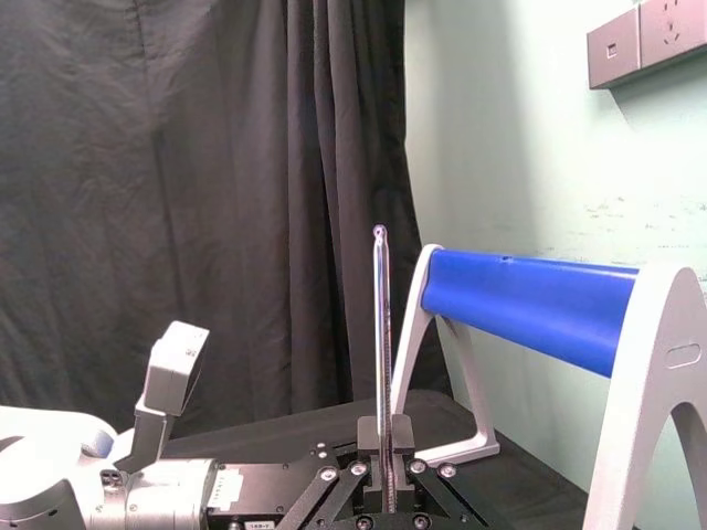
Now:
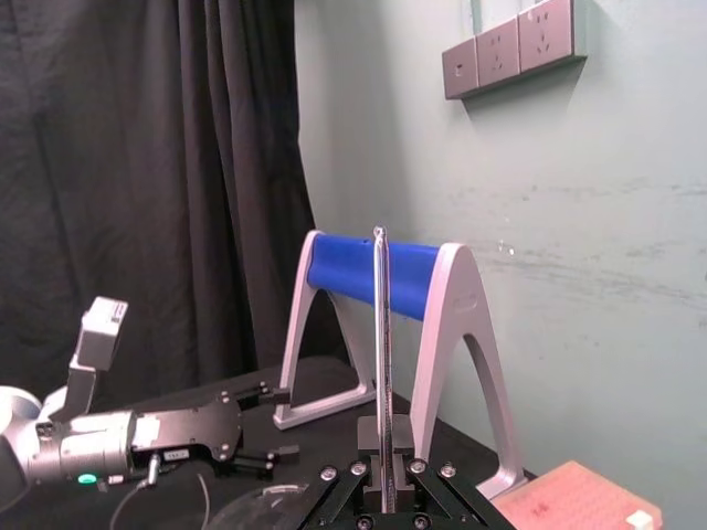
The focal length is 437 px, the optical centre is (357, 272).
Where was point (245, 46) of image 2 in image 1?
[353, 50]
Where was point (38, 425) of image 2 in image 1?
[102, 473]
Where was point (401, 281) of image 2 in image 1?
[568, 314]
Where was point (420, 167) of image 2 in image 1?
[549, 173]
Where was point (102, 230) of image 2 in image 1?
[207, 242]
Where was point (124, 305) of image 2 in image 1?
[204, 333]
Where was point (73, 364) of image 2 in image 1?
[140, 406]
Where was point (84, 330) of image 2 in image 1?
[152, 367]
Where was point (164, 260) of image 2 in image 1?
[263, 273]
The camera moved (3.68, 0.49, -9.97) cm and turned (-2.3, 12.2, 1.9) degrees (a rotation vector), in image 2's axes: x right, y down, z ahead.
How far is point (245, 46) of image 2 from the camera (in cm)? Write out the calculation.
Match in image 1: (353, 50)
Lens distortion: small
With the camera's turn undone = (353, 50) rotated by (2.3, -12.2, -1.9) degrees = (249, 23)
Parallax in y = 23 - 46 = -23 px
Pixels from centre = 23 - 272 = -249 px
Depth = (focal length * move down - pixels from centre * move ahead) / parallax = (437 * 0.49 - (-249) * (-9.97)) / (-23) = (214.13 - 2482.53) / (-23) = -2268.4 / (-23) = 98.6 cm
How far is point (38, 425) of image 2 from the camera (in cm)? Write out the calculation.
Match in image 1: (102, 473)
Lens distortion: small
With the camera's turn undone = (102, 473) rotated by (2.3, -12.2, -1.9) degrees = (-28, 494)
Parallax in y = 494 - 425 = 69 px
Pixels from centre = 494 - 272 = 222 px
Depth = (focal length * move down - pixels from centre * move ahead) / parallax = (437 * 0.49 - 222 * (-9.97)) / 69 = (214.13 - (-2213.34)) / 69 = 2427.47 / 69 = 35.2 cm
